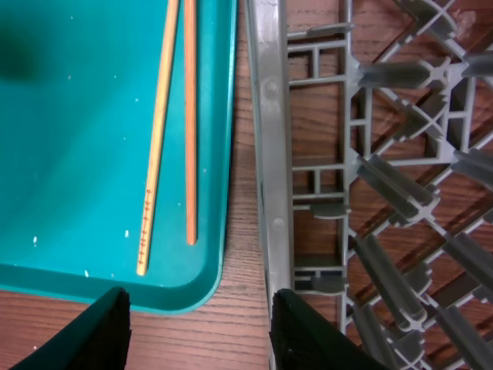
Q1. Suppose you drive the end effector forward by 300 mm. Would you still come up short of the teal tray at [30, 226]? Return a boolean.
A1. False

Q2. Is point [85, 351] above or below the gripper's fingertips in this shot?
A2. Below

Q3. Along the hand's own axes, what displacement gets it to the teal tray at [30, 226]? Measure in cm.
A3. left 14.3 / down 7.7 / forward 16.6

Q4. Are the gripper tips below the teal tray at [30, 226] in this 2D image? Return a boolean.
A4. True

